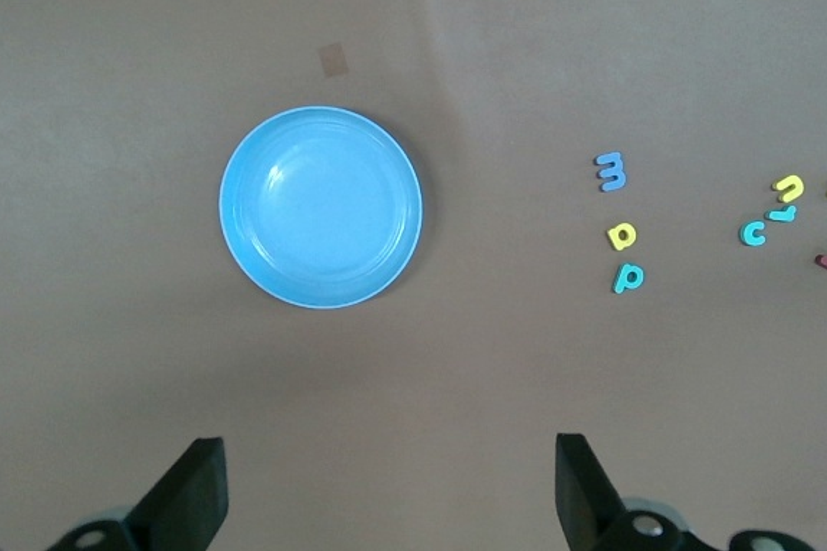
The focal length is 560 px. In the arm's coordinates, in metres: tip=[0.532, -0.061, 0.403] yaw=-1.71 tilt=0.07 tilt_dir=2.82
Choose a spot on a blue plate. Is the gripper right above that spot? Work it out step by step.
Blue plate: pixel (320, 192)
Where the gripper would land: (424, 231)
Gap right in the image ~ -0.103 m
Gap up in the image ~ 0.043 m
Image right, in the arm's axes = (cos(yaw), sin(yaw)) = (cos(-1.71), sin(-1.71)) = (-0.139, -0.990)
Image up, in the arm's axes = (-sin(yaw), cos(yaw)) = (0.990, -0.139)
Move = gap right * image right + gap up * image up = -0.103 * (-0.139, -0.990) + 0.043 * (0.990, -0.139) = (0.057, 0.096) m
New position = tip + move = (0.532, -0.061) + (0.057, 0.096) = (0.589, 0.035) m
Length of the move = sqrt(0.057**2 + 0.096**2) = 0.112 m
Lined up (within 0.02 m)? 0.112 >= 0.02, so no
